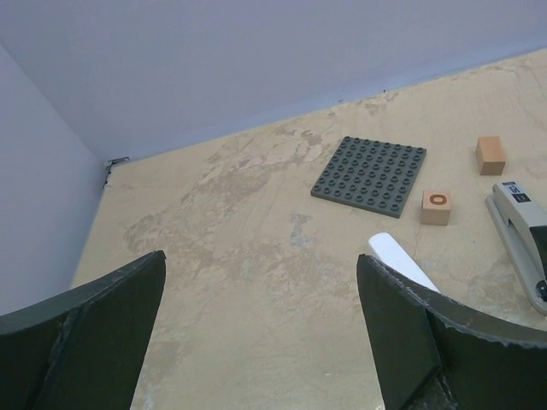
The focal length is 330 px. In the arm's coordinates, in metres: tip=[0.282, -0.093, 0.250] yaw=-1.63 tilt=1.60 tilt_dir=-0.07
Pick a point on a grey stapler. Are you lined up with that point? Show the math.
Grey stapler: pixel (519, 218)
Where the gripper would land if lowered straight down: (331, 398)
Offset right in the picture ≈ 0.217 m
Offset up in the picture ≈ 0.139 m
Picture right, in the arm's axes = (cos(yaw), sin(yaw)) = (cos(-1.63), sin(-1.63)) = (-0.059, -0.998)
Picture up, in the arm's axes = (-sin(yaw), cos(yaw)) = (0.998, -0.059)
Move = offset right × picture right + offset up × picture up = 0.217 × (-0.059, -0.998) + 0.139 × (0.998, -0.059) = (0.126, -0.225) m
Goal = tip + move = (0.282, -0.093) + (0.126, -0.225) = (0.408, -0.318) m
Distance to move = √(0.126² + (-0.225)²) = 0.258 m
Lined up (within 0.02 m)? 0.258 ≥ 0.02, so no
